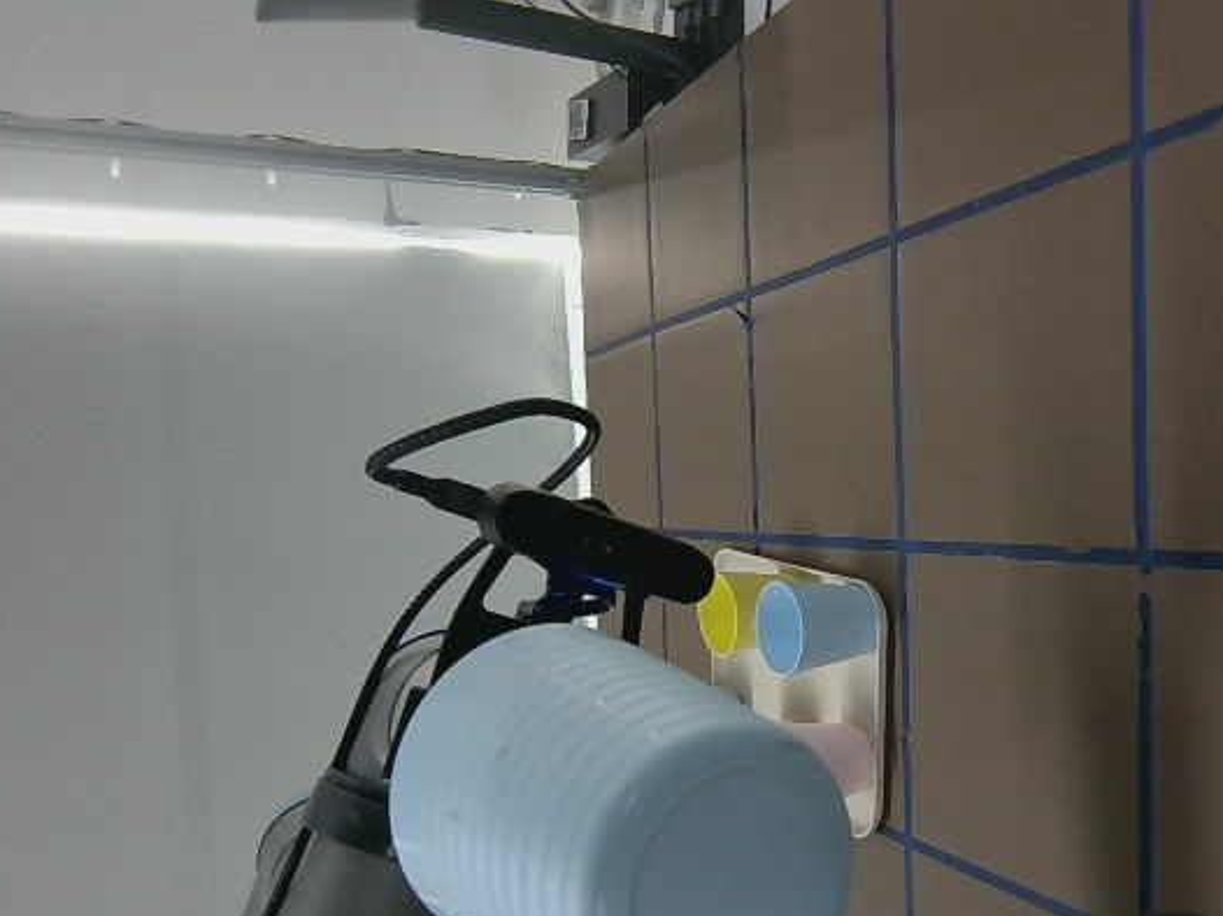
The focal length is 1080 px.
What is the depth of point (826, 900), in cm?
24.7
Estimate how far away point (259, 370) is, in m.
1.71
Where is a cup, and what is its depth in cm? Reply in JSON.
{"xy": [807, 624], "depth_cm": 83.5}
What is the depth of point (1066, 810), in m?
0.71
